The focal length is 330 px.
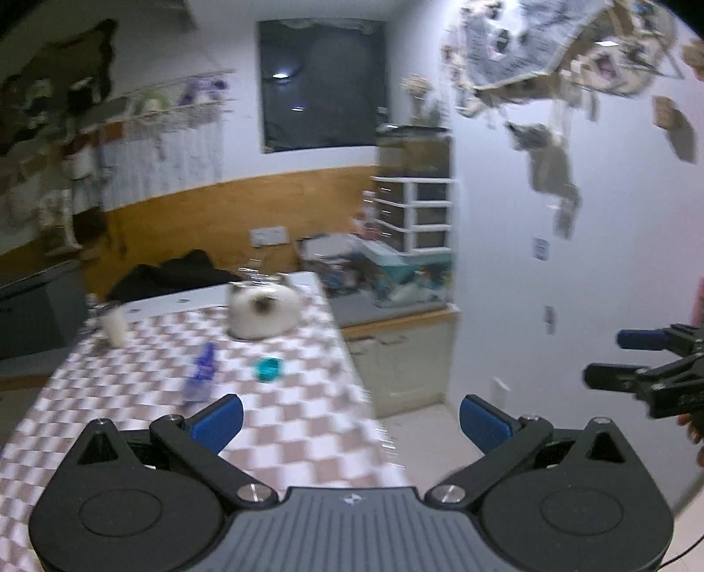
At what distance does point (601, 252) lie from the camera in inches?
22.81

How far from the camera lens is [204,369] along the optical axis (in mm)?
491

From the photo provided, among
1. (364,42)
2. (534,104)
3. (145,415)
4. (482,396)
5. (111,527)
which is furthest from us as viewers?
(364,42)

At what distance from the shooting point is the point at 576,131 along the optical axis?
54.4 centimetres

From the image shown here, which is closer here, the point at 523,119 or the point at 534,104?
the point at 534,104

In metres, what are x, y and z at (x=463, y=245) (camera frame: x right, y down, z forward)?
(0.430, -0.287, 1.189)

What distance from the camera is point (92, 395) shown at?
0.505 metres

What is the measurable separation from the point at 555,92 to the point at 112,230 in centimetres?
193.9

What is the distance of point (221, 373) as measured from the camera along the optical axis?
1.890 feet

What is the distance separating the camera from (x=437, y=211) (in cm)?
117.7

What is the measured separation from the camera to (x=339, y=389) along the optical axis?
1.690 feet

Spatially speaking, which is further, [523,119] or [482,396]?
[482,396]

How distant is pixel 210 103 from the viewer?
1228 mm

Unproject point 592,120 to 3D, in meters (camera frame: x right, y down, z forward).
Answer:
(0.543, -0.452, 0.483)

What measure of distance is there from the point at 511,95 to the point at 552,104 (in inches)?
6.66

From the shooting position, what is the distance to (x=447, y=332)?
1363mm

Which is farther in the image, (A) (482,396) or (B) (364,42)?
(B) (364,42)

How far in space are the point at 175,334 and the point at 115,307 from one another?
177 millimetres

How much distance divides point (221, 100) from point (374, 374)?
4.902 feet

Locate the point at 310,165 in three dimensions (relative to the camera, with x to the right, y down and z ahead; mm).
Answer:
(-209, -781, 1520)

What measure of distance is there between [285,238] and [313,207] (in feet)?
0.699

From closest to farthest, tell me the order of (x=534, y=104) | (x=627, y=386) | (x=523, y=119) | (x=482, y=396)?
(x=627, y=386), (x=534, y=104), (x=523, y=119), (x=482, y=396)

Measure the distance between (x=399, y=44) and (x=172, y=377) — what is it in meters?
1.759
